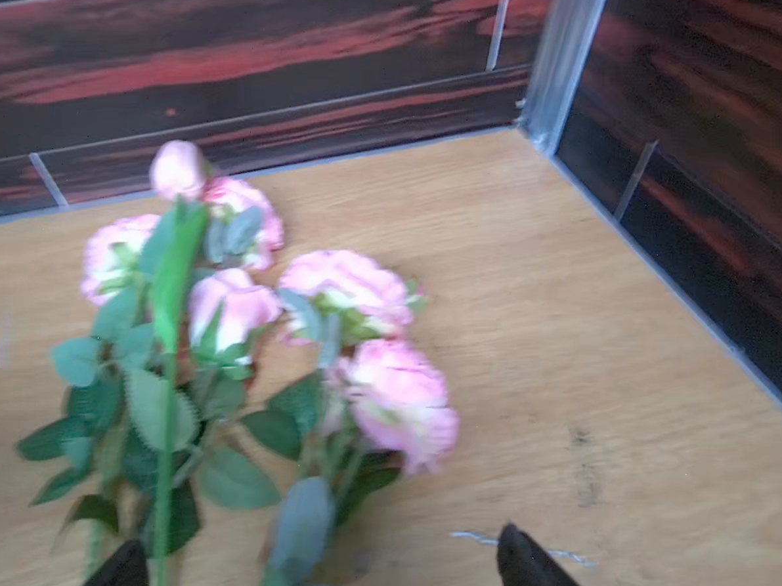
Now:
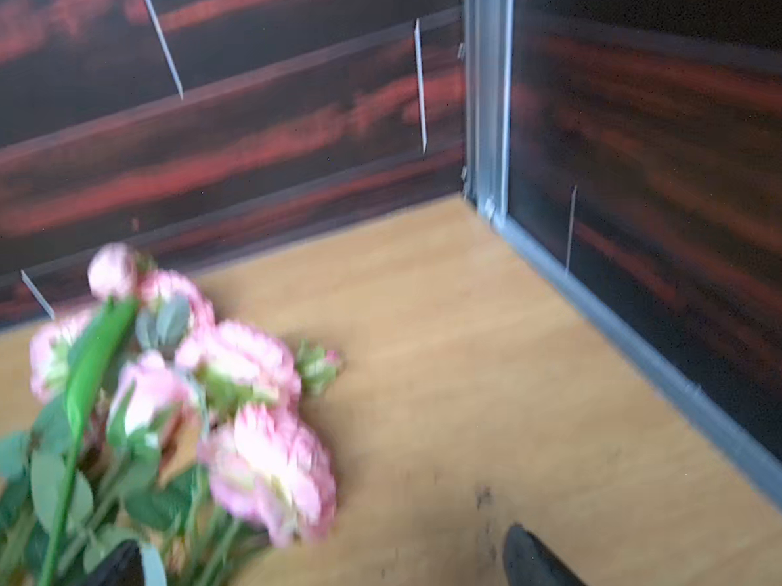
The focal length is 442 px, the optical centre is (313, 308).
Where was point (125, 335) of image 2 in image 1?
[198, 246]
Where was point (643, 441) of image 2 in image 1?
[719, 398]
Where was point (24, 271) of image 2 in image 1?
[38, 154]
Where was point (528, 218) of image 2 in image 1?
[580, 163]
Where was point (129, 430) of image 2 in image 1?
[220, 349]
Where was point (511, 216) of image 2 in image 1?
[558, 157]
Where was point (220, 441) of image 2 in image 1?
[344, 372]
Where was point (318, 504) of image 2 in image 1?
[447, 439]
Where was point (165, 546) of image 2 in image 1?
[286, 470]
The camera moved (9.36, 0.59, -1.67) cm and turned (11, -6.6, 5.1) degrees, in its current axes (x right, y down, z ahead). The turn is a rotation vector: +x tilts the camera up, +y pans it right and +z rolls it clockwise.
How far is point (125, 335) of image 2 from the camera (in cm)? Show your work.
Same point in image 1: (198, 246)
Lens distortion: small
Corrected for the turn = (198, 246) rotated by (-11, 6.6, -5.1) degrees = (250, 340)
Shift in x = 250 - 125 = 125 px
Pixels from centre = 250 - 313 = -63 px
Depth = (focal length * move right - pixels from centre * move ahead) / shift = (442 * 9.36 - (-63) * (-1.67)) / 125 = (4137.12 - 105.21) / 125 = 4031.91 / 125 = 32.3 cm
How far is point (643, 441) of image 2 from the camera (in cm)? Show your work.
Same point in image 1: (719, 398)
Lens distortion: small, but non-square pixels can throw off triangulation
Depth ≈ 22.9 cm
